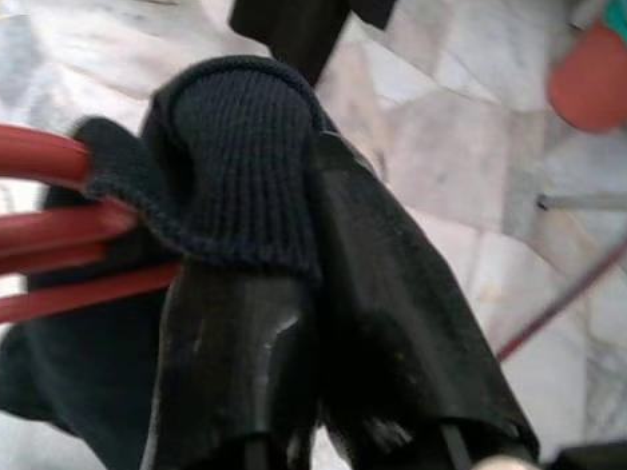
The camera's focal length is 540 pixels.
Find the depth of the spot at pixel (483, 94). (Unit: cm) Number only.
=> 117.8
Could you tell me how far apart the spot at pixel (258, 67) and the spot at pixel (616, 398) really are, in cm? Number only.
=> 109.3
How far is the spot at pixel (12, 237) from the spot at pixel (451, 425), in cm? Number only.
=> 8.5
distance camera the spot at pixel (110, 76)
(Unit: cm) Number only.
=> 91.1
